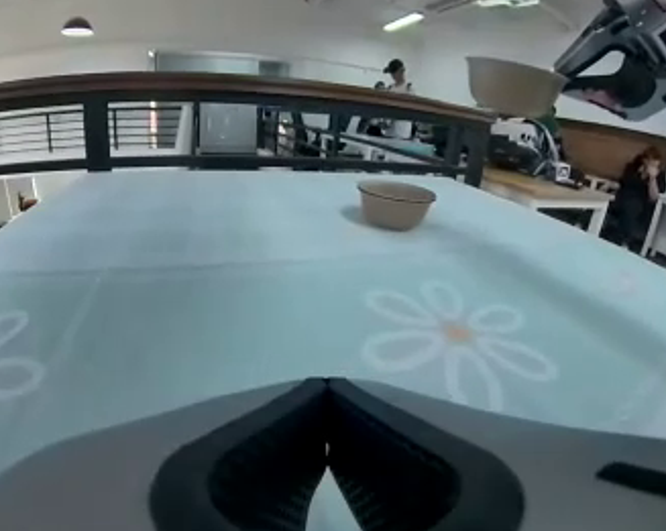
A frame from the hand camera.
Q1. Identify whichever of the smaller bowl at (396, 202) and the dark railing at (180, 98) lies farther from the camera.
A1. dark railing

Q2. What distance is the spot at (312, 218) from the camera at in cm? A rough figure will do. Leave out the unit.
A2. 44

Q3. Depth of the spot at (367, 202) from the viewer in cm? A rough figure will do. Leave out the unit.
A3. 42

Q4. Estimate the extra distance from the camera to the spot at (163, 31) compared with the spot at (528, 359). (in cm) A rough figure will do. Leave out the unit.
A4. 388

